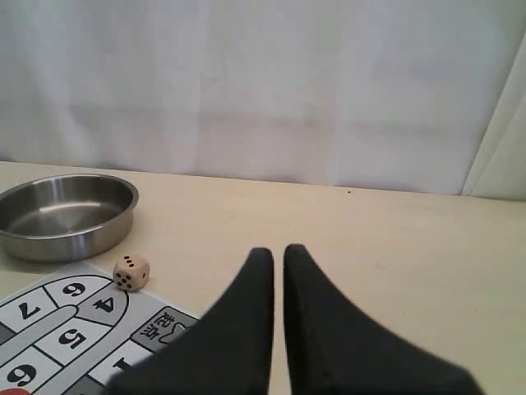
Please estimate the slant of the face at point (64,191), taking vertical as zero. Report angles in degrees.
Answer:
22
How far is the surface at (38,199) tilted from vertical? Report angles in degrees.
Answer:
21
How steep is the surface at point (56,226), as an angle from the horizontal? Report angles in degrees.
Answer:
2
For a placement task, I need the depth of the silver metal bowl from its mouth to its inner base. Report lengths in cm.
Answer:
4.4
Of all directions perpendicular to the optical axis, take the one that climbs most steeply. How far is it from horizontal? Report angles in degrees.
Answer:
64
